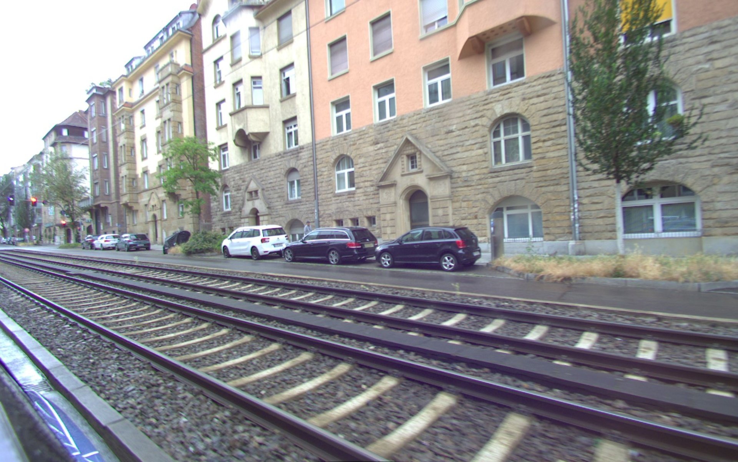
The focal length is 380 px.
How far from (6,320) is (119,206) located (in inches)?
1846

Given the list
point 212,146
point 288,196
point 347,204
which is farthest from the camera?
point 212,146

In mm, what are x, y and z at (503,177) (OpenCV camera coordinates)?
(5716, -2075, 15589)

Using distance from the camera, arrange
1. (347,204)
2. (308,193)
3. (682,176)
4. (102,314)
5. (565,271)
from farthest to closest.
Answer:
(308,193)
(347,204)
(682,176)
(565,271)
(102,314)

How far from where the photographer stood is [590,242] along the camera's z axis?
13.6 meters

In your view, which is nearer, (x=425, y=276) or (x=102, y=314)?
(x=102, y=314)

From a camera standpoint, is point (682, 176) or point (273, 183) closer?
point (682, 176)

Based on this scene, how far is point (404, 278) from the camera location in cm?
1083

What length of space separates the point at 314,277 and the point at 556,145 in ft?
33.6

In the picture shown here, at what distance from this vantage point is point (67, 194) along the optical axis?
46350 millimetres

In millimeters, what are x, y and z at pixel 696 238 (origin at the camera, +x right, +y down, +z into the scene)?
(10371, 256, 11942)

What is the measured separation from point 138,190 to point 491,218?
130 ft

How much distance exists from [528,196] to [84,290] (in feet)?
50.9

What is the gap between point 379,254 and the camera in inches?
550

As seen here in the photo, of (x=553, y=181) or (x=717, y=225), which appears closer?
(x=717, y=225)

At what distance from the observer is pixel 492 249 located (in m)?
13.6

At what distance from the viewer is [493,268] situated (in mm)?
12347

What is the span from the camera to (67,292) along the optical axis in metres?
11.1

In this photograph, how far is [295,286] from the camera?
32.2ft

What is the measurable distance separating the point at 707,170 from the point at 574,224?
3.90 metres

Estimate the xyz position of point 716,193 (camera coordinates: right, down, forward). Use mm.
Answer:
(10516, -1054, 11422)

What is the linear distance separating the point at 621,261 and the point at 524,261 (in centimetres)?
271

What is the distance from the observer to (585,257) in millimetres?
11543
